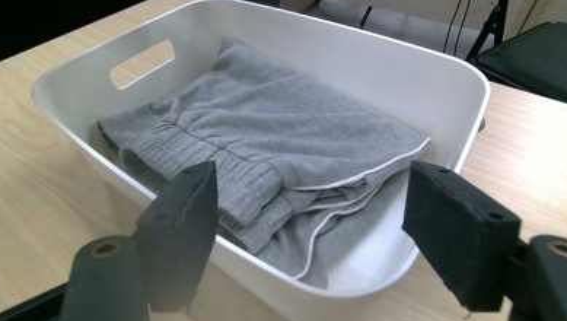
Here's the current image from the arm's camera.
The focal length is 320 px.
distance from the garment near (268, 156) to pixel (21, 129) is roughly 29.9 cm
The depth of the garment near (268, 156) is 21.8 cm.
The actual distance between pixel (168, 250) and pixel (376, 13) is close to 216.9 cm.
